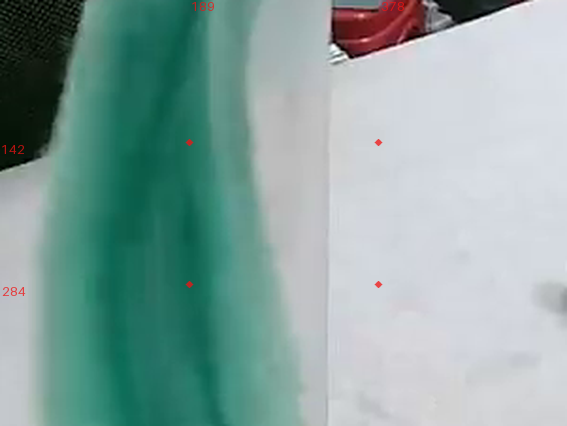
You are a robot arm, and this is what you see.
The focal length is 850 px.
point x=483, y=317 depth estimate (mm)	336
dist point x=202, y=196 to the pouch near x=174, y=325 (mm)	15
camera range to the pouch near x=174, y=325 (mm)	97
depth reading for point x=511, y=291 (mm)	346
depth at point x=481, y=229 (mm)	381
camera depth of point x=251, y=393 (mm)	99
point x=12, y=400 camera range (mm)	334
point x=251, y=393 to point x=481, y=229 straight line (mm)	297
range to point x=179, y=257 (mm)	98
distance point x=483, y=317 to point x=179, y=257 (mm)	258
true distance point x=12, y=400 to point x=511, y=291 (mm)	206
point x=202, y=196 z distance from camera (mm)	99
